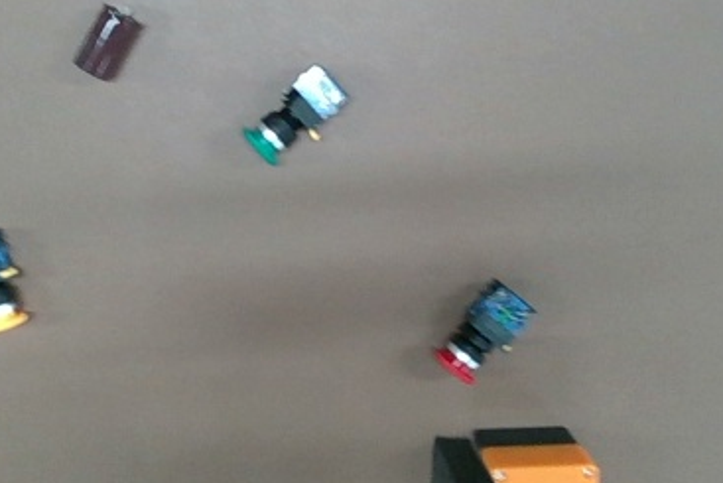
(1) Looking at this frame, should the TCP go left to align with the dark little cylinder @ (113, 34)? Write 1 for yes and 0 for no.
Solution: 1
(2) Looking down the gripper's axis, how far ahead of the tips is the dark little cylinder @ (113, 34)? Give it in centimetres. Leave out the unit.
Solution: 41.7
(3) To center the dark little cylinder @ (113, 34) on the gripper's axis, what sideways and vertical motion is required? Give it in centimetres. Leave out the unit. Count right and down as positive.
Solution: [-9.8, -11.6]
